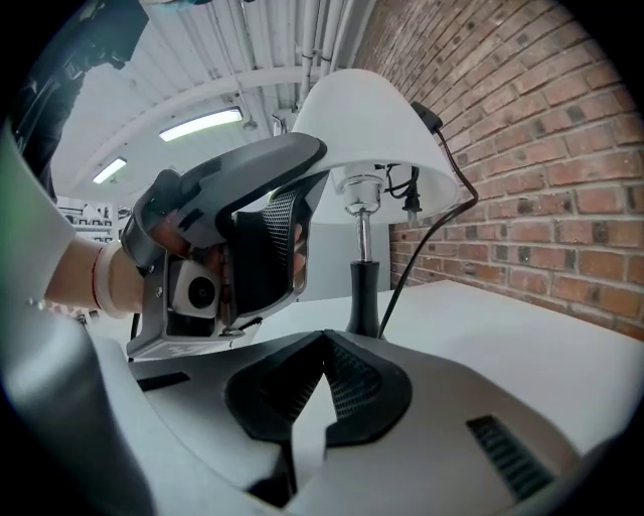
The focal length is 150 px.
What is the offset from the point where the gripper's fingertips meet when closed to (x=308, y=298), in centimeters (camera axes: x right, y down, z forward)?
(-6.4, 14.9, 60.7)

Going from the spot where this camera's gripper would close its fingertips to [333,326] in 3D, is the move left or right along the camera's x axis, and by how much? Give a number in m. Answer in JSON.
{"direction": "right", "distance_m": 0.028}

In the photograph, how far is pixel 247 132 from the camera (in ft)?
6.706

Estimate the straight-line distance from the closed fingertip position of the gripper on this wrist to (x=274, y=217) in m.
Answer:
0.094

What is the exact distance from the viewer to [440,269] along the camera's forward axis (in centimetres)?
50.5

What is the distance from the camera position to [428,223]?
550 mm

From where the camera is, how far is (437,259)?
1.703 feet

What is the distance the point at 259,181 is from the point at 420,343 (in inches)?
11.61

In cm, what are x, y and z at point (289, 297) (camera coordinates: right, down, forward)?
(-2.6, 3.1, 11.2)

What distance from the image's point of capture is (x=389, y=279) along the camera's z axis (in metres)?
0.777

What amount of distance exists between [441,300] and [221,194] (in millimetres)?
471

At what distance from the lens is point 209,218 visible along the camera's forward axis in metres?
0.100

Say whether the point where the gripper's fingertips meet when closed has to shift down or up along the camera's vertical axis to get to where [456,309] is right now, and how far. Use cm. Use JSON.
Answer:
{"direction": "down", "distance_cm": 6.6}

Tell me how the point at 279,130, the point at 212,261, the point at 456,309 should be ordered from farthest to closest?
the point at 279,130 → the point at 456,309 → the point at 212,261

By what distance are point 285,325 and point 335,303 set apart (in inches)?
5.96

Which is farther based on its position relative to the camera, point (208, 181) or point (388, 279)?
point (388, 279)

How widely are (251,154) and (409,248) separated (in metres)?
0.770

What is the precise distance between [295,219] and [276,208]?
2.3cm

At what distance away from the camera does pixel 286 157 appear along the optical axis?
96 mm

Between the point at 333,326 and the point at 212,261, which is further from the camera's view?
the point at 333,326

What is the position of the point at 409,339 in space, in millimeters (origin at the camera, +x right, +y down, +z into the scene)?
(143, 137, 216)

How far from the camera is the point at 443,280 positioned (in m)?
0.469

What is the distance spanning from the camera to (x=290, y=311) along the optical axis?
0.372 metres

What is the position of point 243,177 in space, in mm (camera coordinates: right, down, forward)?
(-57, -56, 93)

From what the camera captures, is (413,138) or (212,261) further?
(212,261)

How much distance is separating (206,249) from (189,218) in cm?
3.0

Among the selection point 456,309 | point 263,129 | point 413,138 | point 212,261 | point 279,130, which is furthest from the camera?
point 263,129
